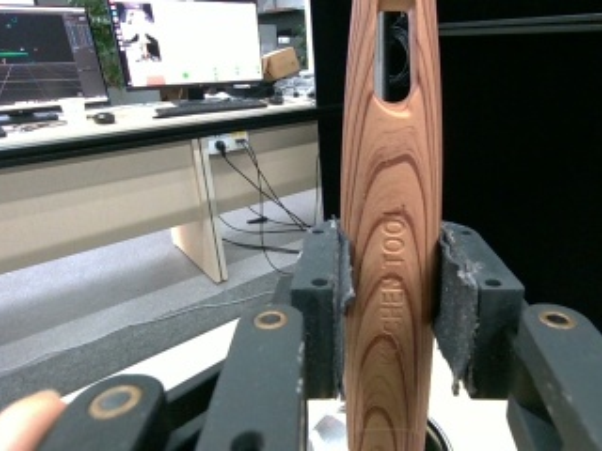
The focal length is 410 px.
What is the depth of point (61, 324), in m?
1.505
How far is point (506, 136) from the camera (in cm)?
113.6
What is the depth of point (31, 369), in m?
1.301
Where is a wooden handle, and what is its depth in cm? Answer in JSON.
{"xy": [392, 130], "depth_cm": 9.1}
